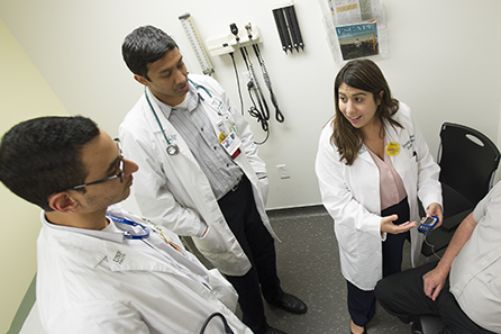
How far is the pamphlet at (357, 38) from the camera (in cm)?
200.6
